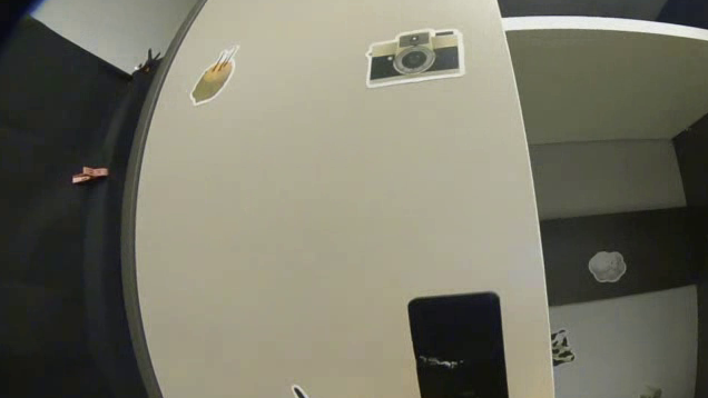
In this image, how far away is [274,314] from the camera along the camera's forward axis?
0.17 m

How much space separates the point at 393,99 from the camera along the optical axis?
0.562ft

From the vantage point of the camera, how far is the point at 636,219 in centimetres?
35.0

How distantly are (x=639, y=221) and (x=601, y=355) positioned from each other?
213mm

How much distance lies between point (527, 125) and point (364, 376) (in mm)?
342

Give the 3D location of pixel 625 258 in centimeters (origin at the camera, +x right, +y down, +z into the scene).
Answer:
(33.8, 7.8, 34.7)

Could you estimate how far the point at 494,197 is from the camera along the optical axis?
14.1 cm

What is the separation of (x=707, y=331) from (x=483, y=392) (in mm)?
437

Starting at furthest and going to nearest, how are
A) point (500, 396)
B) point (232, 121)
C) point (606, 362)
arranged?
point (606, 362)
point (232, 121)
point (500, 396)

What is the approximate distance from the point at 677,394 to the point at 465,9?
1.902 ft

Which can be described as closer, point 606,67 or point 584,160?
point 606,67

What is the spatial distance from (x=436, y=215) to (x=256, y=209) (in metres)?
0.10

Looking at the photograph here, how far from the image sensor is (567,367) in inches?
13.71

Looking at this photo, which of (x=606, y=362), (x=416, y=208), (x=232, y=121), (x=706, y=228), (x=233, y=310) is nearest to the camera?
(x=416, y=208)

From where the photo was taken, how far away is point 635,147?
36.7cm

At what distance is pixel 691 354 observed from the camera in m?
0.27

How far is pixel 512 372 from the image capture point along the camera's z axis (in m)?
0.12

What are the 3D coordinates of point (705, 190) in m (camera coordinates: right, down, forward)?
(0.403, -0.032, 0.268)

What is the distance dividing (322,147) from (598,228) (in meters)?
0.38

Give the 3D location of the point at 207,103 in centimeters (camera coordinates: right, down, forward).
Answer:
(-10.6, -7.6, 22.7)

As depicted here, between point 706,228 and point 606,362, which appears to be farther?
point 606,362

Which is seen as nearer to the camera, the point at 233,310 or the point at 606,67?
the point at 233,310

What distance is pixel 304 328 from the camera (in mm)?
162
